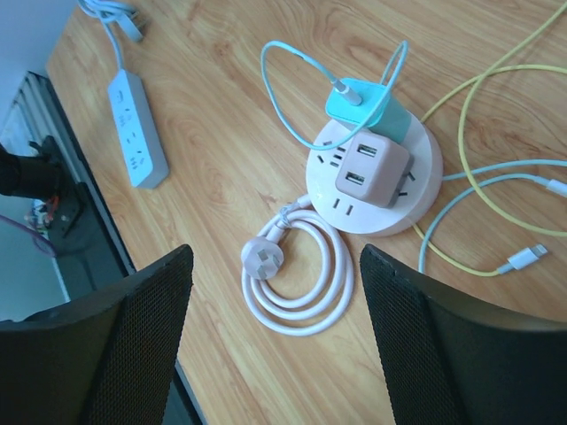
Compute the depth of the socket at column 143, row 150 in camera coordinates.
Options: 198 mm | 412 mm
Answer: 412 mm
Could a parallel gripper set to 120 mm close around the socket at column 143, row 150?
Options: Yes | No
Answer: Yes
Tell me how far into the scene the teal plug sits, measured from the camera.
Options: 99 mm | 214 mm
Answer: 214 mm
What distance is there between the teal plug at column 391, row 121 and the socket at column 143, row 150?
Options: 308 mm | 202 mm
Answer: 308 mm
